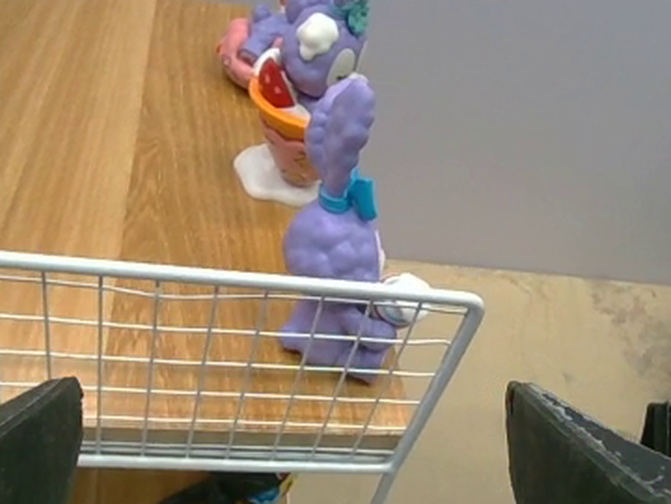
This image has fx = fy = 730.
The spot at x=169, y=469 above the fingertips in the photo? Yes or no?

no

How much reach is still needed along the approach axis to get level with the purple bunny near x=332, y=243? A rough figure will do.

approx. 6 centimeters

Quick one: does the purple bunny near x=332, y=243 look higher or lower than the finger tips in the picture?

higher

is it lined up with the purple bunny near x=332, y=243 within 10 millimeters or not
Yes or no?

no

